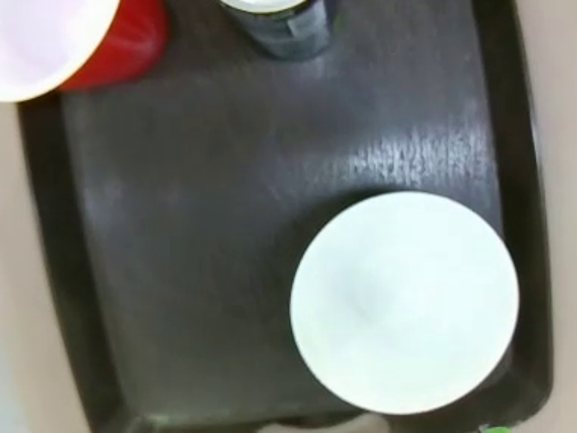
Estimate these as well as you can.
Camera-to-tray range?
~30.3 centimeters
What's the actual width across the white bowl near (405,285)?
~10.9 centimeters
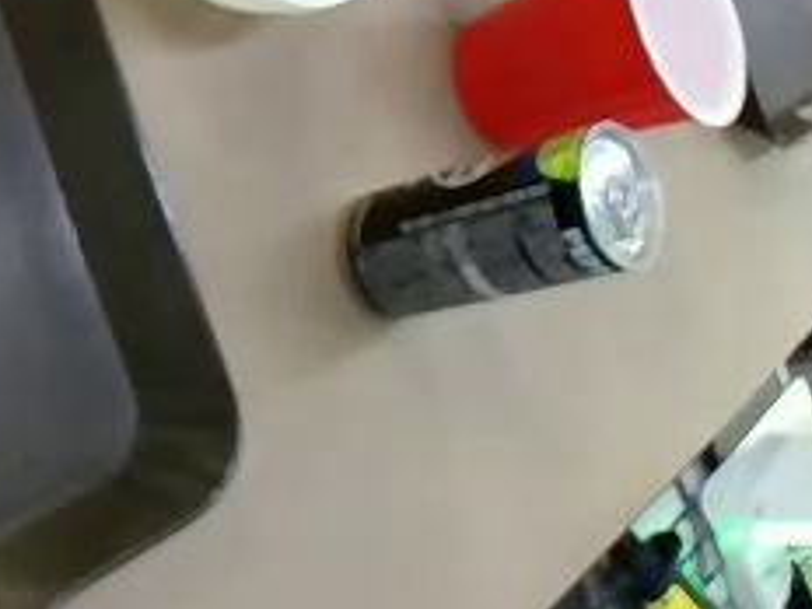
Camera-to-dark can range?
~40.5 centimeters
What's the actual width across the dark can?
~4.7 centimeters
